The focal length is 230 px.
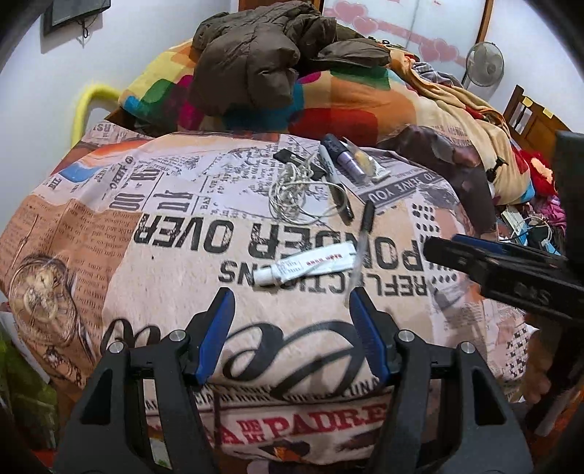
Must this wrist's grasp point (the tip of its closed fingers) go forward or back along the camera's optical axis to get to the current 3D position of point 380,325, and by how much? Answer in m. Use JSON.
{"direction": "back", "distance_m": 0.046}

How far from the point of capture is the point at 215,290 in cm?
18.4

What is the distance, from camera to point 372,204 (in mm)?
255

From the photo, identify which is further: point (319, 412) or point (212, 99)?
point (212, 99)

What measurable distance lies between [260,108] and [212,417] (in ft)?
1.388

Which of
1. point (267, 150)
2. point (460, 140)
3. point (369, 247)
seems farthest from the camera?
point (460, 140)

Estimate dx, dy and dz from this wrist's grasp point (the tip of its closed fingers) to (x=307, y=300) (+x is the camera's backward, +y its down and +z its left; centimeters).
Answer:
(-5.6, 2.2, -1.3)

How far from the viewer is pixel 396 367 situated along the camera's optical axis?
64mm

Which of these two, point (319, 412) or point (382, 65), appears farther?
point (382, 65)

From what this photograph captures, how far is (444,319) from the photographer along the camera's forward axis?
18.0 centimetres

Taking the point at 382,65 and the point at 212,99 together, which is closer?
the point at 212,99

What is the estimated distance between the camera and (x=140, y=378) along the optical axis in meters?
0.059

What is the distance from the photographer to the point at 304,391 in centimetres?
14.7

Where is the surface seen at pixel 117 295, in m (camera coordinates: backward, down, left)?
(-0.166, 0.060, 0.173)

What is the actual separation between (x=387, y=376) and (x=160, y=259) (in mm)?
213

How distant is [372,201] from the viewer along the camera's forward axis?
0.852ft

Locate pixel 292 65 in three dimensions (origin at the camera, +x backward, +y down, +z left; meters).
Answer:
(-0.296, -0.282, -0.001)

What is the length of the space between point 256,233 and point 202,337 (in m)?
0.150

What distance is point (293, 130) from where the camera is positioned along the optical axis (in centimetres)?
40.3

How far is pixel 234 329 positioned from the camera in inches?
6.59

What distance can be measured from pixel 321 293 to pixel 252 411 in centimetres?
13.5

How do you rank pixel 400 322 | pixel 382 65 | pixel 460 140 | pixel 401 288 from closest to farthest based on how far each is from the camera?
pixel 400 322, pixel 401 288, pixel 460 140, pixel 382 65

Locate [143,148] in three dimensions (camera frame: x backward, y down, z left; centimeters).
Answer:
(-30.1, -14.8, 25.5)

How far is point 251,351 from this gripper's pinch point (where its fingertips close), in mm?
72

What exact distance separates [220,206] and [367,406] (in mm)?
254

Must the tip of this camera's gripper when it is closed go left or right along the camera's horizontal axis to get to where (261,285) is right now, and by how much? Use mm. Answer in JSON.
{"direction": "left", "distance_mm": 26}

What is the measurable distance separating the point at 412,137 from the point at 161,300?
471mm
